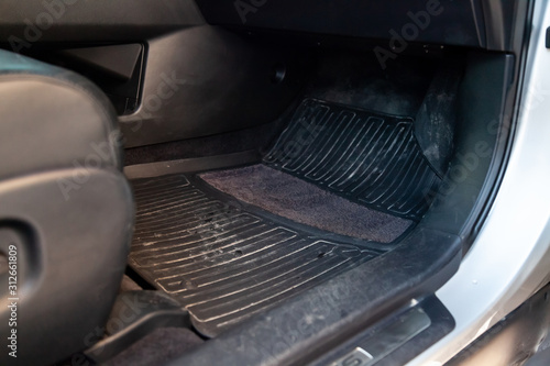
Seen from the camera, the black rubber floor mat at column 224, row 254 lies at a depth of 5.5 feet.
